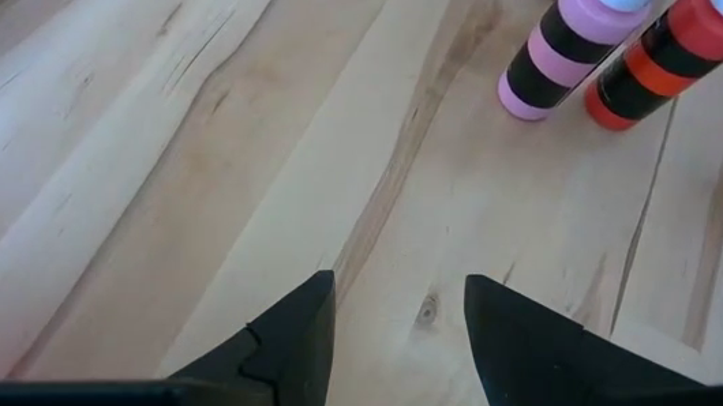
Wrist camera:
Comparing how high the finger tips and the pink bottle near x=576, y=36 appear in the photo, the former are lower.
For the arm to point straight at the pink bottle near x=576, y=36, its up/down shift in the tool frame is 6.3 cm up.
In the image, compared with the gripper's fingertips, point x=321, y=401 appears lower.
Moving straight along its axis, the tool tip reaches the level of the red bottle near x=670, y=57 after 10.7 cm.
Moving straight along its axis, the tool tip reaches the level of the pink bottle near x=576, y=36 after 9.6 cm.
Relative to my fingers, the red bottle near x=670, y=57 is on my right.
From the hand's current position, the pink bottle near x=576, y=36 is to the right.
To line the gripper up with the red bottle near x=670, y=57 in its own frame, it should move 12.5 cm right and 5.4 cm up.
